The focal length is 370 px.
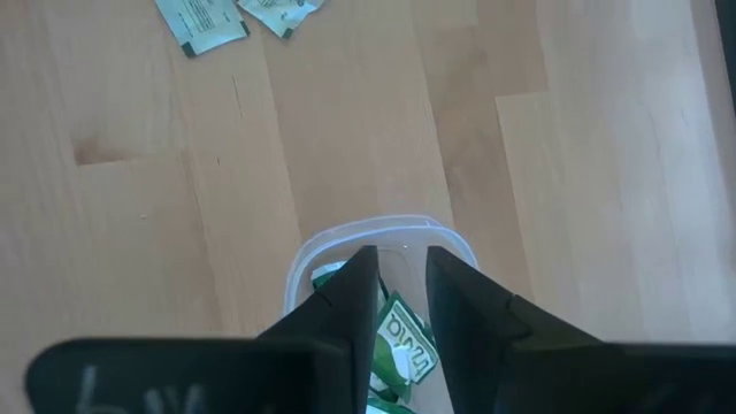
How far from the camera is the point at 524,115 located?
0.823 ft

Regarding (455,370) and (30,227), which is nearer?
(455,370)

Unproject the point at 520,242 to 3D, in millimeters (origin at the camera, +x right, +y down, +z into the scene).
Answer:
(100, 24, 244)

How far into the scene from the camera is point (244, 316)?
7.50 inches

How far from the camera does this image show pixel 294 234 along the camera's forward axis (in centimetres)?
20.1

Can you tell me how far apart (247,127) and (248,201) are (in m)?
0.04

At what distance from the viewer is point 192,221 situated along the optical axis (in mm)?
185

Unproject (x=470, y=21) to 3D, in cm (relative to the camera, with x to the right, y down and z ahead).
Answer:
(6.7, -12.0, 24.2)

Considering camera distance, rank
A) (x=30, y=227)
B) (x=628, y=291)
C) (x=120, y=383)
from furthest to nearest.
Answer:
(x=628, y=291), (x=30, y=227), (x=120, y=383)

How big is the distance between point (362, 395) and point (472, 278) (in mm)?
33

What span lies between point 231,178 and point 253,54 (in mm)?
68

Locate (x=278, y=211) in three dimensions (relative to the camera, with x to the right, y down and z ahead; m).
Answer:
(-0.047, 0.003, 0.198)

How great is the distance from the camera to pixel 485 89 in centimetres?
24.2

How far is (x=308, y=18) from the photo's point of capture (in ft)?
0.68

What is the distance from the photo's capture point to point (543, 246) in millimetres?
250

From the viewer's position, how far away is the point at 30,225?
6.50 inches

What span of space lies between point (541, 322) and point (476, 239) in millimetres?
177

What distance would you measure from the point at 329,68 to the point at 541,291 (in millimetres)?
196

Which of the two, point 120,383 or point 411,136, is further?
point 411,136

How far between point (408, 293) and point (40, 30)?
22.4 cm

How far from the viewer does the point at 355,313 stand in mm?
65

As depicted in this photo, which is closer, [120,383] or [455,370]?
[120,383]

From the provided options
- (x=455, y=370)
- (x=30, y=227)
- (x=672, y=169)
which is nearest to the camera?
(x=455, y=370)
